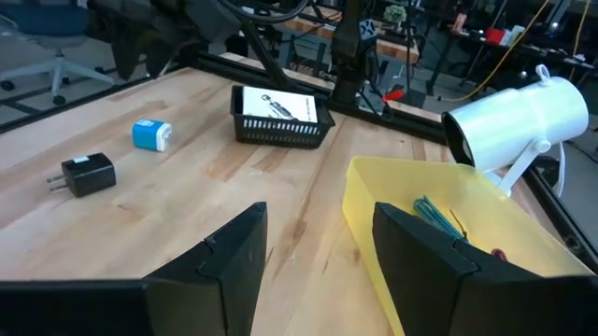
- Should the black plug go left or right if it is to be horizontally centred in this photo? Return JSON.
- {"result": "right"}
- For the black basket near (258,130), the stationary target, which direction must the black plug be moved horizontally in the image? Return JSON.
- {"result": "right"}
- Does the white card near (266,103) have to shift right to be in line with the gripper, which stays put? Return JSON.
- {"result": true}
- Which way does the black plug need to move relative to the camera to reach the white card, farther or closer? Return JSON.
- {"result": "farther"}
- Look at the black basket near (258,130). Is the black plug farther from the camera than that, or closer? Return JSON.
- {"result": "closer"}
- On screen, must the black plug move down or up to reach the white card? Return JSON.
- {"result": "up"}
